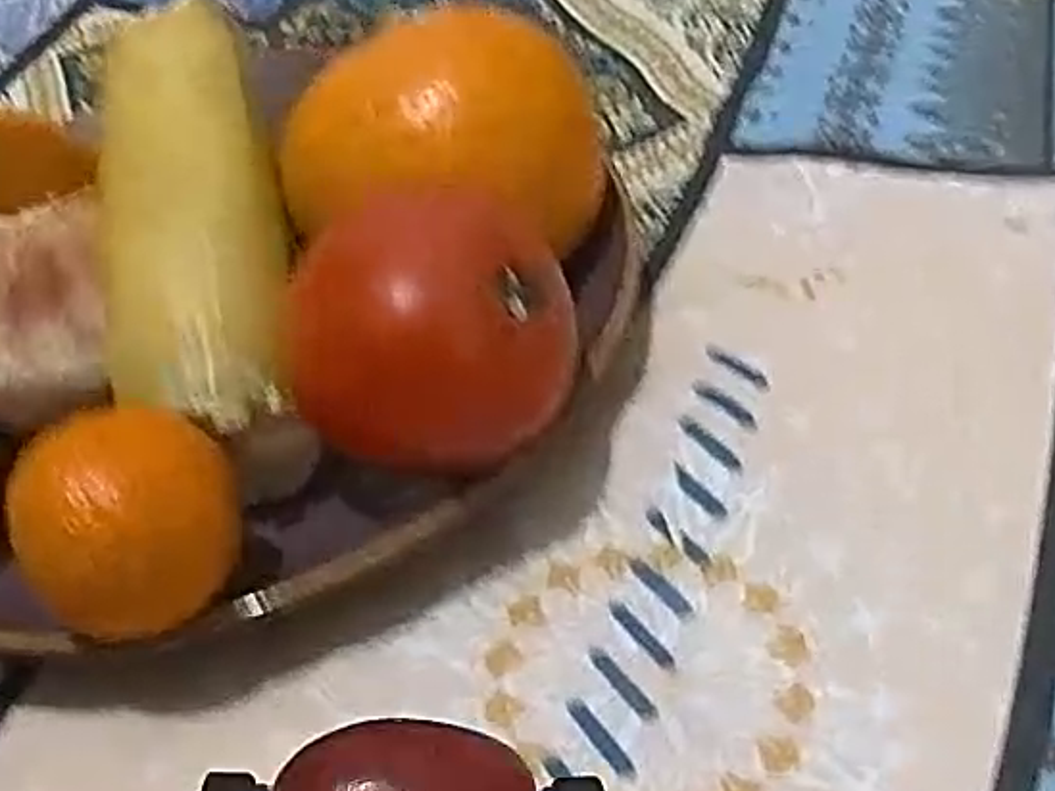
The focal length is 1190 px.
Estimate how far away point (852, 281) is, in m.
0.23
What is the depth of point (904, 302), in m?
0.22
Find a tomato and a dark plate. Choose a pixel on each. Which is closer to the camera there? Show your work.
Tomato: at (431, 335), depth ≈ 17.8 cm
Dark plate: at (427, 546), depth ≈ 21.0 cm
Comparison: 17.8 < 21.0
Closer: tomato
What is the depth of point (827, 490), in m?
0.20
